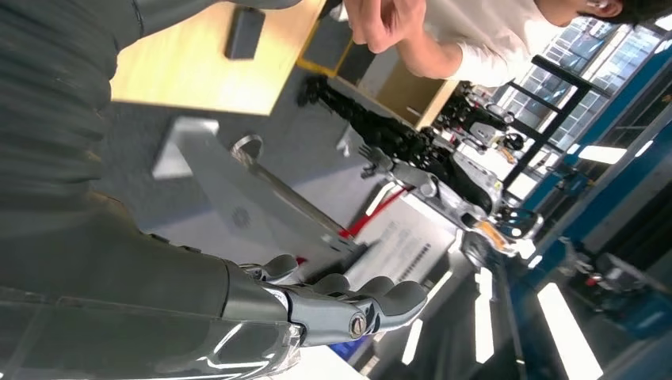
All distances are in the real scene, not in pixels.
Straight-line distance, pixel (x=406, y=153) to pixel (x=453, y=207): 45.9 centimeters.
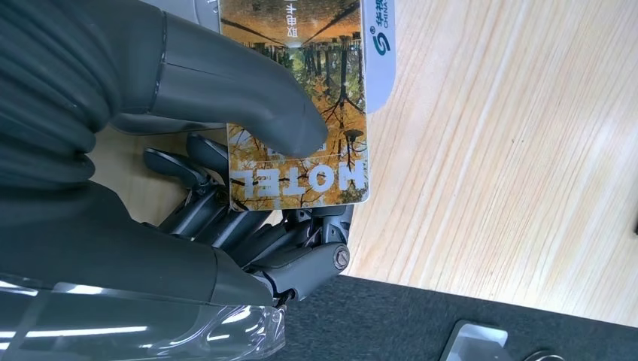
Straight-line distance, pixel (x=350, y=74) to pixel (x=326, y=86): 1.0 centimeters.
